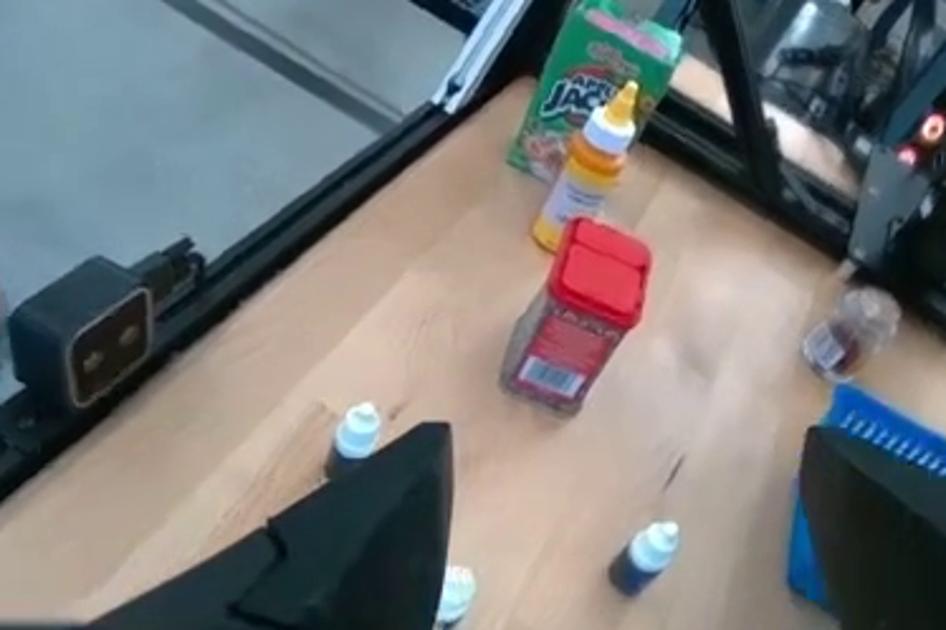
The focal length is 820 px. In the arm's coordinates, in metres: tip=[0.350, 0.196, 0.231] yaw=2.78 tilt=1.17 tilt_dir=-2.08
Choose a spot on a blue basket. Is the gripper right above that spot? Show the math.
Blue basket: pixel (876, 416)
Where the gripper would land: below the image
Offset right in the image ≈ 0.246 m
Offset up in the image ≈ 0.222 m
Image right, in the arm's axes = (cos(yaw), sin(yaw)) = (cos(2.78), sin(2.78)) = (-0.935, 0.354)
Image up, in the arm's axes = (-sin(yaw), cos(yaw)) = (-0.354, -0.935)
Move = offset right × image right + offset up × image up = 0.246 × (-0.935, 0.354) + 0.222 × (-0.354, -0.935) = (-0.309, -0.120) m
Goal = tip + move = (0.350, 0.196) + (-0.309, -0.120) = (0.041, 0.076) m
Distance to move = √((-0.309)² + (-0.120)²) = 0.331 m
Lined up (within 0.02 m)? 0.331 ≥ 0.02, so no
